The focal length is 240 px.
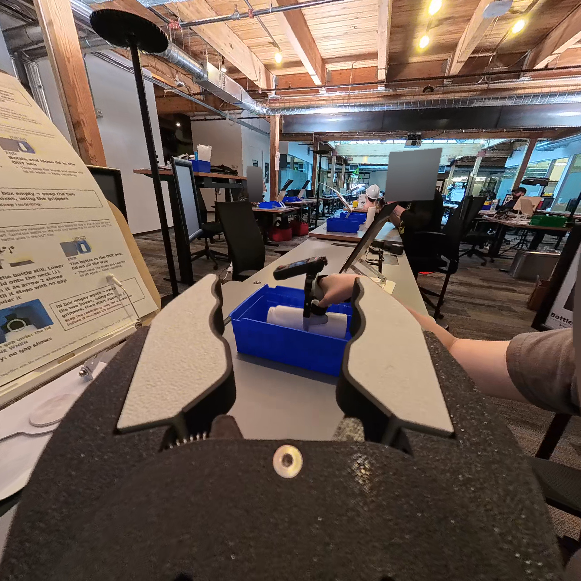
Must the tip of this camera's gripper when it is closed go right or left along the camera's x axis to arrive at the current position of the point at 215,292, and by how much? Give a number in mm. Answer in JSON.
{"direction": "left", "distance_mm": 33}

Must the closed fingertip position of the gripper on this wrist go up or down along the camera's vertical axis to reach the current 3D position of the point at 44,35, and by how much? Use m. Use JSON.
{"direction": "up", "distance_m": 2.072}

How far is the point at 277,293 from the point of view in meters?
0.708

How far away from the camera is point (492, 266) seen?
13.041 ft

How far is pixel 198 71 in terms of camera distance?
3799 millimetres

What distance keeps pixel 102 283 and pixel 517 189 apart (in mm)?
5861

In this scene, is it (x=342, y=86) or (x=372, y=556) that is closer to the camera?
(x=372, y=556)

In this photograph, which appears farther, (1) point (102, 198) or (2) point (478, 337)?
(2) point (478, 337)

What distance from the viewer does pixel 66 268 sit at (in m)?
0.345

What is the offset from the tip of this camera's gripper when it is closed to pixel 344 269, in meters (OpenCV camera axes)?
(0.213, -0.076, 0.817)

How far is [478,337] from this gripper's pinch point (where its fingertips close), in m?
2.473

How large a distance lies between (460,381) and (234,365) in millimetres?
511

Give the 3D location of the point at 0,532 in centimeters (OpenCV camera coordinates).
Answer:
(-31.7, 26.4, 26.6)

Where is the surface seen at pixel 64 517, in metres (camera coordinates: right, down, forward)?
(-0.041, 0.041, 0.045)

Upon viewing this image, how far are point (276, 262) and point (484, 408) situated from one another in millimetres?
1340

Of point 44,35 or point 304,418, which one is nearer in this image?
point 304,418

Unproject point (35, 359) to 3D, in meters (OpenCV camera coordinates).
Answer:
(-0.311, 0.084, 0.298)

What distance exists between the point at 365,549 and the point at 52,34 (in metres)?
3.460

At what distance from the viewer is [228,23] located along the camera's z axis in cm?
385.2

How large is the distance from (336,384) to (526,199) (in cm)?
489.5

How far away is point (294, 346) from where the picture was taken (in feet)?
1.680

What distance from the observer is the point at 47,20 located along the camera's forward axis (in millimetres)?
1940

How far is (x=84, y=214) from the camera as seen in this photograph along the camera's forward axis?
37.7 centimetres

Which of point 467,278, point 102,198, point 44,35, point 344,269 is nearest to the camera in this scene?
point 102,198

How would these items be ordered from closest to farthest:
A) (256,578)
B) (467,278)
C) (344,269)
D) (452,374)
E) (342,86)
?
(256,578)
(452,374)
(344,269)
(467,278)
(342,86)

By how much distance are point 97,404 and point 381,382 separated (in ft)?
0.250

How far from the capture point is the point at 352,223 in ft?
7.037
